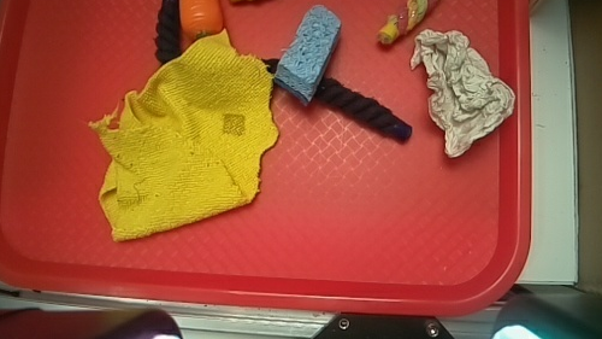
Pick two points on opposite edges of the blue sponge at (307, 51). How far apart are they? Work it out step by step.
Physical size ≈ 2.7 cm
Endpoints: (290, 44), (327, 61)
Size in pixels = √((327 − 290)² + (61 − 44)²) = 41 px
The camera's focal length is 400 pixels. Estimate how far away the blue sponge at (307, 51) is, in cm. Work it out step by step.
Depth = focal length × physical size / size in pixels = 400 × 2.7 / 41 = 26.3 cm
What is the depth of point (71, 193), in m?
0.292
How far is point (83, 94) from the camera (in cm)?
29.8
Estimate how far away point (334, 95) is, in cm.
27.7
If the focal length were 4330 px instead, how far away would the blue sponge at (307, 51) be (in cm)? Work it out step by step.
Depth = focal length × physical size / size in pixels = 4330 × 2.7 / 41 = 285.1 cm
